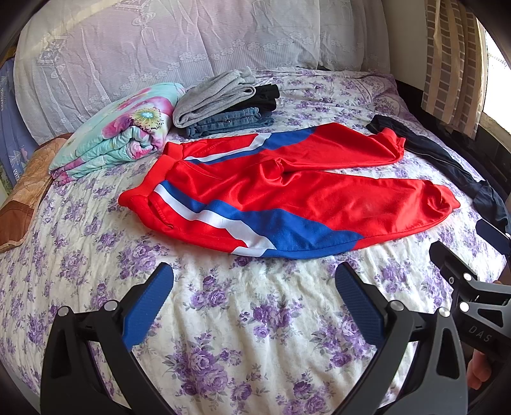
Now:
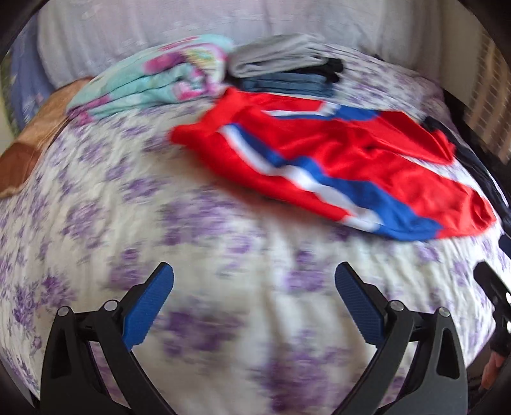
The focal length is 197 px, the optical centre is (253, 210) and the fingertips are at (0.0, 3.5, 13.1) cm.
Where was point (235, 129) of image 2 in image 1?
[165, 186]
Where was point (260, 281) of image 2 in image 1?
[176, 299]
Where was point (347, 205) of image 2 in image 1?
[249, 236]
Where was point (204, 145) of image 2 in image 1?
[139, 208]
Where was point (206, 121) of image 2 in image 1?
[146, 182]
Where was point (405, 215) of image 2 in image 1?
[314, 233]
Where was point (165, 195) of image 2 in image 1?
[121, 244]
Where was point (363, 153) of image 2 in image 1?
[274, 183]
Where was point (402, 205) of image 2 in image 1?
[313, 223]
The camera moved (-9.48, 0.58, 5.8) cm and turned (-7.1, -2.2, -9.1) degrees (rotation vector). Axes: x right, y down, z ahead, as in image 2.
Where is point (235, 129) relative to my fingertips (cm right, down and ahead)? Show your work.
Match in image 1: (165, 186)
Lens distortion: too large to triangulate
Estimated depth ≈ 23.0 cm
Right of the camera ≈ -2.3 cm
Down from the camera ≈ -10.1 cm
From the fingertips = (right, down, depth) - fingertips = (-2.3, -10.1, 23.0) - (0.0, 3.5, 13.1) = (-2.3, -13.6, 9.9) cm
Would the fingertips close on that exact spot? no
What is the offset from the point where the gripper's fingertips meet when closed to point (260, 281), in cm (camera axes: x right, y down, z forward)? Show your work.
Match in image 1: (176, 299)
Lens distortion: too large to triangulate
Estimated depth ≈ 14.2 cm
Right of the camera ≈ 0.5 cm
Down from the camera ≈ 5.4 cm
From the fingertips = (right, down, depth) - fingertips = (0.5, 5.4, 14.2) - (0.0, 3.5, 13.1) = (0.5, 1.9, 1.1) cm
Would the fingertips close on that exact spot? no
